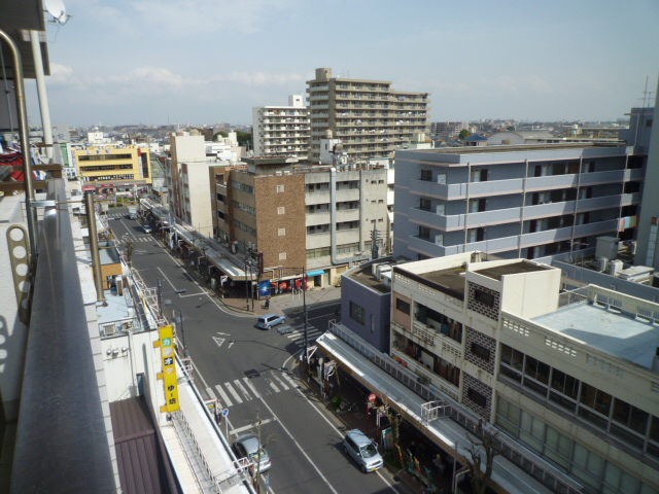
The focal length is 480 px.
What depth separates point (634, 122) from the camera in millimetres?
40406

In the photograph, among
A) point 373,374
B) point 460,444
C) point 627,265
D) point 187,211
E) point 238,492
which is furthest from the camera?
point 187,211

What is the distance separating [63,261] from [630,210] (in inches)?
1873

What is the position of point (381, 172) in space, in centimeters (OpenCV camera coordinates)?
(545, -782, 5066)

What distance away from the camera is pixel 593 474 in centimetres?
1691

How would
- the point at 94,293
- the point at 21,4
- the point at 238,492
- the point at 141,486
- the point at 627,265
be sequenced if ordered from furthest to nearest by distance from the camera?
the point at 627,265 > the point at 238,492 > the point at 141,486 > the point at 21,4 > the point at 94,293

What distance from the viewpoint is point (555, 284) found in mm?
21125

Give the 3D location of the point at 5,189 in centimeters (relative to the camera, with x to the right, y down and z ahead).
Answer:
(-359, -63, 536)

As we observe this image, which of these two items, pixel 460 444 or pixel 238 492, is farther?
pixel 460 444

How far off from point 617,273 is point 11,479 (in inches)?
1349

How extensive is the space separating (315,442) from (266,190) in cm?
2566

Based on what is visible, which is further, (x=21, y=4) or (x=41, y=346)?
(x=21, y=4)

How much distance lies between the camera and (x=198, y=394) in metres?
21.1

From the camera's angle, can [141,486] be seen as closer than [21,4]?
No

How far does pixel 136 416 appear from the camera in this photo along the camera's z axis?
15016 mm

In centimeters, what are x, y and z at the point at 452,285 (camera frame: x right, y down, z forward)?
(613, 192, 2409)

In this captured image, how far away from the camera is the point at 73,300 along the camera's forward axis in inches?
108

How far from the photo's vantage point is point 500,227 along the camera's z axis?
118 feet

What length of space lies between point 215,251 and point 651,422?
45.2 m

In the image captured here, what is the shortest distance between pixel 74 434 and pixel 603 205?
44.2m

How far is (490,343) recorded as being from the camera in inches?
812

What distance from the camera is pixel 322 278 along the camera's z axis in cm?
4972

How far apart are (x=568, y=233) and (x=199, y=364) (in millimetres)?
30009
